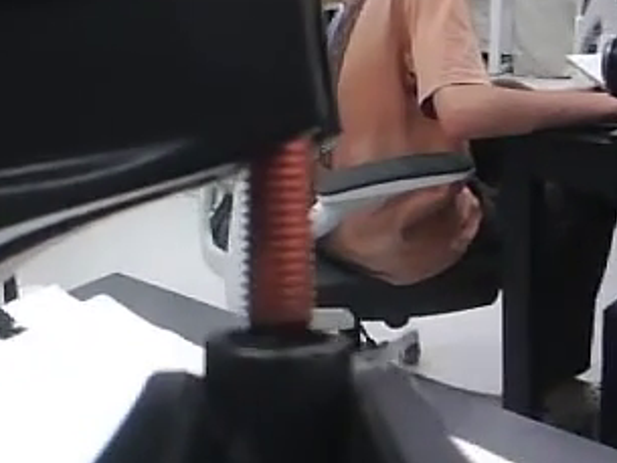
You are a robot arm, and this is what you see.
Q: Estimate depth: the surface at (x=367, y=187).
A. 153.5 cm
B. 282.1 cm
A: A
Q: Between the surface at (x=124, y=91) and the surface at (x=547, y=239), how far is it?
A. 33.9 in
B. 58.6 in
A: B
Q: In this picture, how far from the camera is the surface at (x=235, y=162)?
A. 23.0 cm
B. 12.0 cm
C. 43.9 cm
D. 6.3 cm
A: B
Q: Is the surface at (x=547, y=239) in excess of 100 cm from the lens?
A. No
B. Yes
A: B
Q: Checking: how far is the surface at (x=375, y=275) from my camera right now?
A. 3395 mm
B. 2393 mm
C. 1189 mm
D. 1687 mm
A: D
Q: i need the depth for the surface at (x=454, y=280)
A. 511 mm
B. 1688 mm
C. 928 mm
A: B
